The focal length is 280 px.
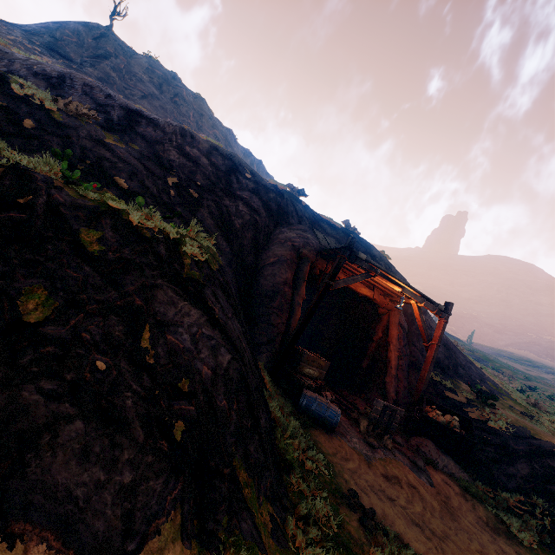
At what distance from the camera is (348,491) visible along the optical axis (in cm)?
466

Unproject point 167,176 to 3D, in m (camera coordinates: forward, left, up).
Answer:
(9.27, 3.66, 3.37)

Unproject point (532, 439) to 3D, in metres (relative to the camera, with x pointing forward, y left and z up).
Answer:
(8.79, -8.09, -5.12)

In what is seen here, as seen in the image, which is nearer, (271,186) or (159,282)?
(159,282)

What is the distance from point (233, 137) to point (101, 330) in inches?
1664

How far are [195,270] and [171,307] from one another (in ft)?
3.98

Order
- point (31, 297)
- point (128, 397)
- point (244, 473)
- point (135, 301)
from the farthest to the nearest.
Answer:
1. point (135, 301)
2. point (244, 473)
3. point (31, 297)
4. point (128, 397)

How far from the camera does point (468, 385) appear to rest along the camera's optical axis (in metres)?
11.3

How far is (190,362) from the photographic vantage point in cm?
314

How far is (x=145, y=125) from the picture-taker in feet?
38.1

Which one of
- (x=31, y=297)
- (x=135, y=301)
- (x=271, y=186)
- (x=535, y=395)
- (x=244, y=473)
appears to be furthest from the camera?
(x=535, y=395)

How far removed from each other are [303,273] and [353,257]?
6.94 ft

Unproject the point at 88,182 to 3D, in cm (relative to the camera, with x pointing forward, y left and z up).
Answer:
(648, 442, 222)

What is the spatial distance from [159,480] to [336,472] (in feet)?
13.2

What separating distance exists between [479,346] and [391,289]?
7274cm

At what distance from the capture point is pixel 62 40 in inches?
1022

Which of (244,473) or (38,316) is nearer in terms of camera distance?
(38,316)

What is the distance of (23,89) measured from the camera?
25.8 ft

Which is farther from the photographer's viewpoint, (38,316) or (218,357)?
(218,357)

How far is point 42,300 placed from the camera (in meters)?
2.72

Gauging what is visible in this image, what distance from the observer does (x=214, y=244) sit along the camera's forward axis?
8008 millimetres

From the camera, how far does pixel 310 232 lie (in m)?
11.6

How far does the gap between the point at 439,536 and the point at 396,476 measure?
4.59ft
